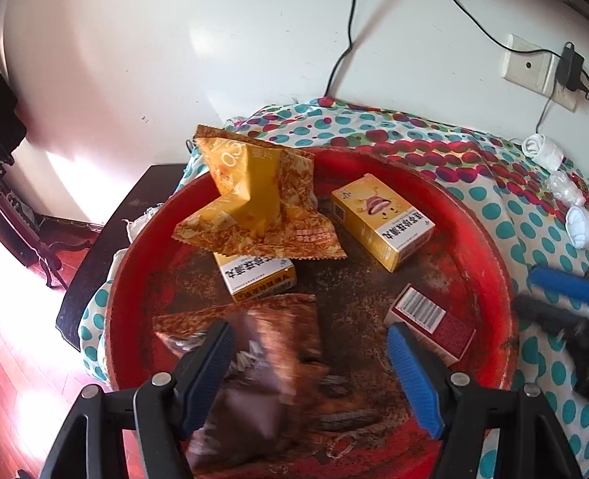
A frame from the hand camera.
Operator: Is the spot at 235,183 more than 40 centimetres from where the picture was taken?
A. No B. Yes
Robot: A
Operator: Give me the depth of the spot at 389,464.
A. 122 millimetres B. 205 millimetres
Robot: A
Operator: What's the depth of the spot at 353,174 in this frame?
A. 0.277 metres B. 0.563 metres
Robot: A
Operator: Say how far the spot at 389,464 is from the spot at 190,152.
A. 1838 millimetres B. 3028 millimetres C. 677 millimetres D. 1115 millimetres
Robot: C
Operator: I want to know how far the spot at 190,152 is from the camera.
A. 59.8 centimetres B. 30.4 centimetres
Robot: A
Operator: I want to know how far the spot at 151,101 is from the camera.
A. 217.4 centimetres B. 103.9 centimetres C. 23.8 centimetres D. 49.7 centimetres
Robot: D
